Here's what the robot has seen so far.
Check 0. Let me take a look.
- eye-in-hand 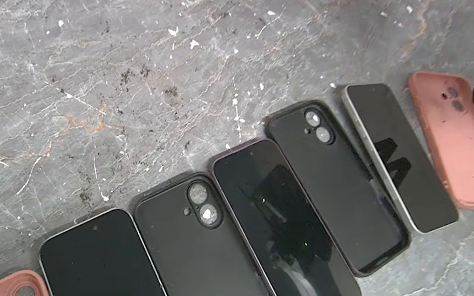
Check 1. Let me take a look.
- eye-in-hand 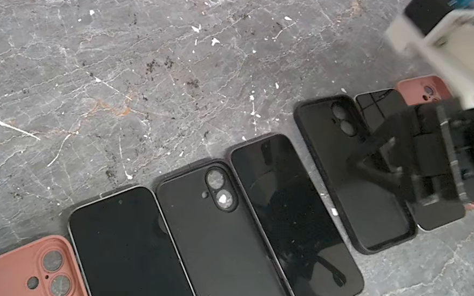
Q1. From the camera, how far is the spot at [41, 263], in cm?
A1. Close to 23.7 cm.

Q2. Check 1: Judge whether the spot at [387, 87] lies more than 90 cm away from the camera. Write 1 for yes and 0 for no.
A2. 0

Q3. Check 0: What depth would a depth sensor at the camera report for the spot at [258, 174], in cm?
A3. Its depth is about 32.8 cm.

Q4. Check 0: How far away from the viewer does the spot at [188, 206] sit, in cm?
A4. Around 29.4 cm.

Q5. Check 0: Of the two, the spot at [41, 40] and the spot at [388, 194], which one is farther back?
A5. The spot at [388, 194].

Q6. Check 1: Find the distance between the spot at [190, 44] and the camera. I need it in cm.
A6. Estimated at 38.3 cm.

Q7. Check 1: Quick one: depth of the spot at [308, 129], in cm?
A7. 39.2 cm from the camera.

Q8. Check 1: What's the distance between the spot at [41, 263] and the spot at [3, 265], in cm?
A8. ~2.5 cm

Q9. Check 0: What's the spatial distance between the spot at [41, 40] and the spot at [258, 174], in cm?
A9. Just about 22.9 cm.

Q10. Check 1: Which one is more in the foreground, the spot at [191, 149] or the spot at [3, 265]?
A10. The spot at [3, 265], it seems.

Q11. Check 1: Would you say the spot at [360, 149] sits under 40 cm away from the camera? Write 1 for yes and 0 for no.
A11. 1

